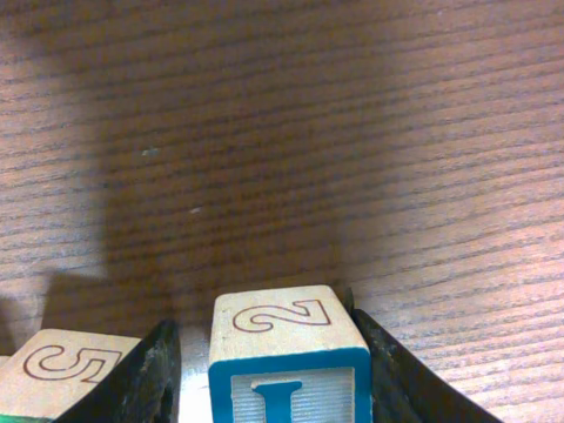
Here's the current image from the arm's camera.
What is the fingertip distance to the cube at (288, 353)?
2.7 cm
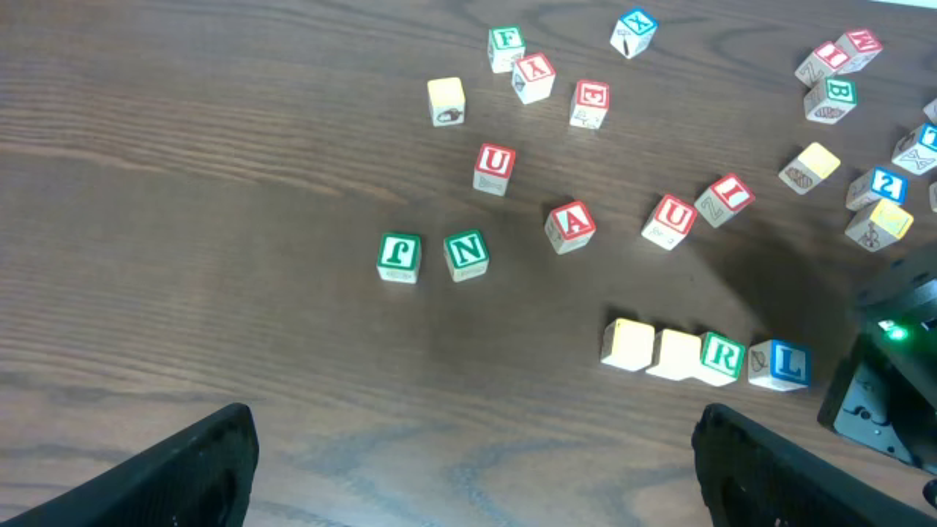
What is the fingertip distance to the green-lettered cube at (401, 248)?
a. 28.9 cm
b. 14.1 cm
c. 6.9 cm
a
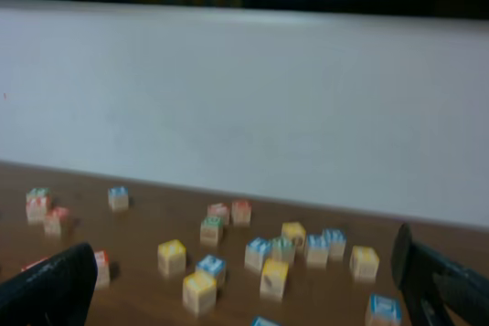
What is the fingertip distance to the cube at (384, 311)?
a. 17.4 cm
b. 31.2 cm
b
